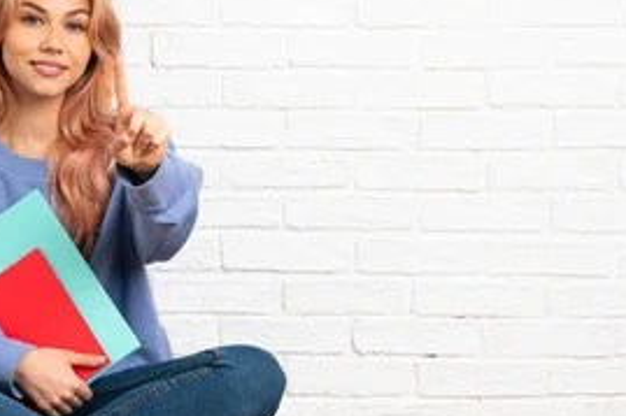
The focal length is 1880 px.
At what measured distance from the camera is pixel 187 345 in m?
3.63

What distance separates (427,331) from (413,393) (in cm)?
13

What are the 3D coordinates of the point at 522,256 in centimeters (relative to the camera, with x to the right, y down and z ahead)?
(40, 9, 365)

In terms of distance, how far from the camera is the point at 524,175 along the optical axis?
3.64m

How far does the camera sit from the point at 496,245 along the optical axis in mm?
3646

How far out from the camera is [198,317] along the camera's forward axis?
3.62m

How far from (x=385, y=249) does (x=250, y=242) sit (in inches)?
10.3

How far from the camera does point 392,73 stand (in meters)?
3.61

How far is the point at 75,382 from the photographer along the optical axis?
3129 millimetres

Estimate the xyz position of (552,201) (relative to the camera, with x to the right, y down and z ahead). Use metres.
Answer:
(0.46, -0.01, 3.64)

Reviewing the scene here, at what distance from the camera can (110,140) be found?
3410 millimetres

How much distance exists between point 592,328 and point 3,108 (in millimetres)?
1207

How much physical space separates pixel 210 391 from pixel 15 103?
2.29 feet

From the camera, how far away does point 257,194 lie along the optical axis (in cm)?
360

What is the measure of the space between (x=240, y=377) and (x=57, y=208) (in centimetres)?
48

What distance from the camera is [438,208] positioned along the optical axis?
3636 millimetres

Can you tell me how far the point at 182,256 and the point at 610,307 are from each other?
834 millimetres

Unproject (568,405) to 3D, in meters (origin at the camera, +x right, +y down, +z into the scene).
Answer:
(0.50, 0.38, 3.67)
